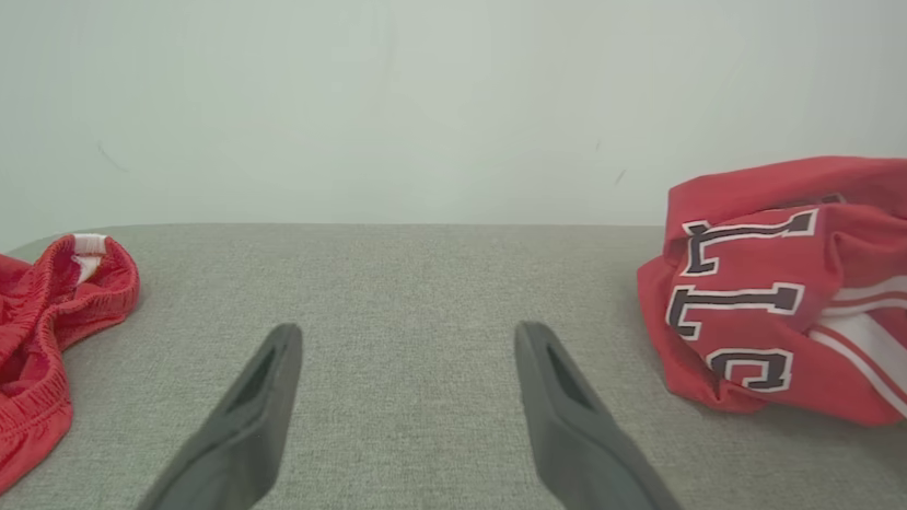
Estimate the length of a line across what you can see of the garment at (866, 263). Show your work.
Actual span ≈ 11.1 cm
Opposite edges: (833, 414), (889, 160)
Apparent span = sqrt((889 - 833)^2 + (414 - 160)^2) = 260 px
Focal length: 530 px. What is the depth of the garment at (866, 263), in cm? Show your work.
Depth = focal length * actual span / apparent span = 530 * 11.1 / 260 = 22.6 cm
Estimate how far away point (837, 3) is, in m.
0.542
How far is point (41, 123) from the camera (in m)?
0.582
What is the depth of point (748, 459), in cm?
23.4
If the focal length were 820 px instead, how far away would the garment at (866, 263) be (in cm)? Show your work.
Depth = focal length * actual span / apparent span = 820 * 11.1 / 260 = 35.0 cm
